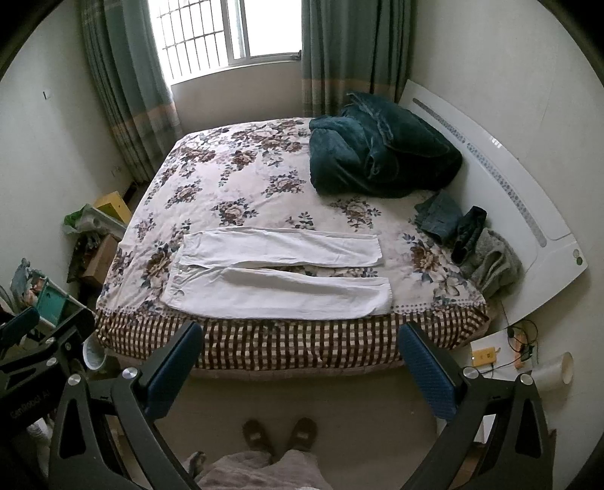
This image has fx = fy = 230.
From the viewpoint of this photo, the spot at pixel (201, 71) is 150.5 cm away.
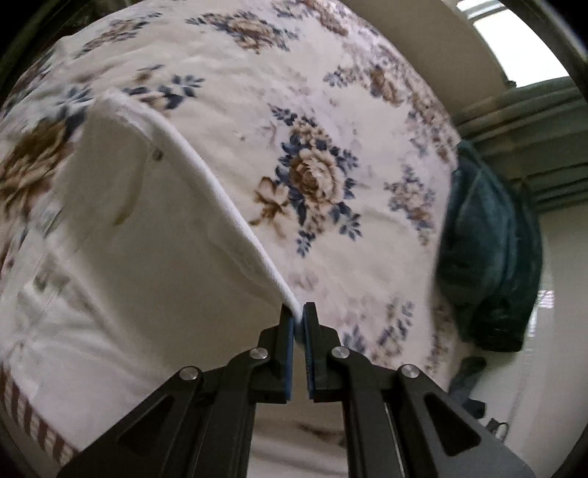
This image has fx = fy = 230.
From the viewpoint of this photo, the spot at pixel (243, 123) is 26.9 cm away.
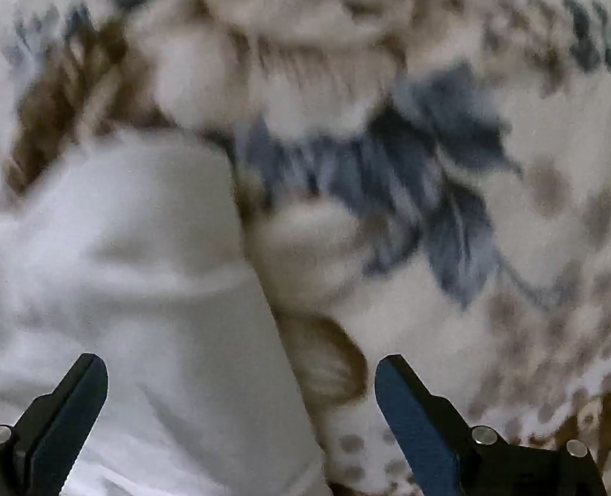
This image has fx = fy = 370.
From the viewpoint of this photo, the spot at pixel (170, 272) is 13.8 cm away.
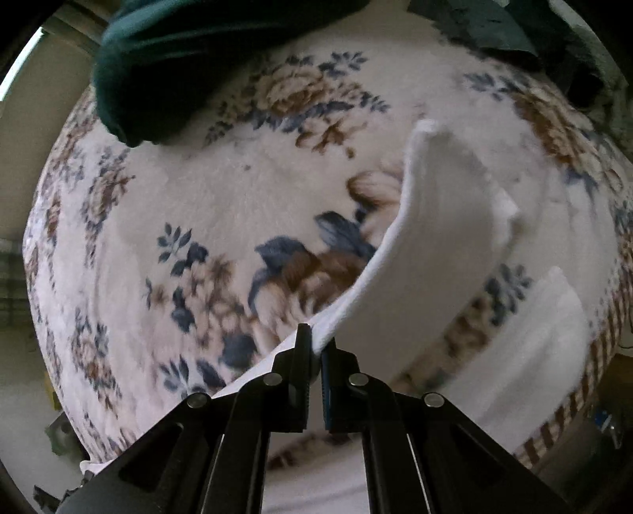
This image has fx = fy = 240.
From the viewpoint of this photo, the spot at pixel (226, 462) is 3.9 cm away.
